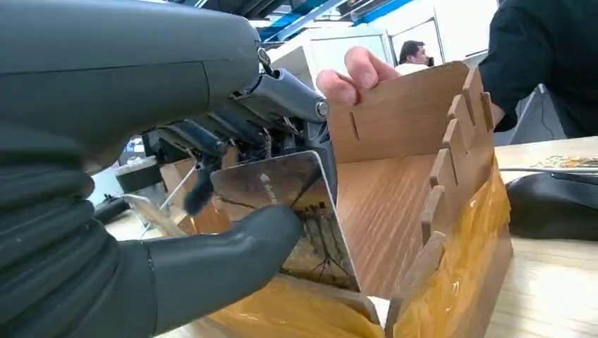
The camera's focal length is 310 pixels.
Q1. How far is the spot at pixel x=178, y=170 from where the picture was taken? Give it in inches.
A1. 29.3 in

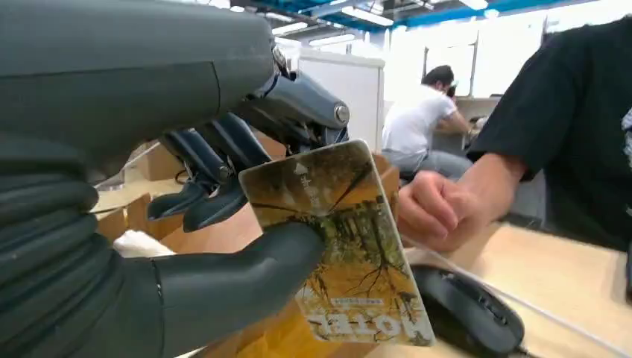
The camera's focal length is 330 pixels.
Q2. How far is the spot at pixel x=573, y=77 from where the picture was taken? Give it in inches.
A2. 20.4 in

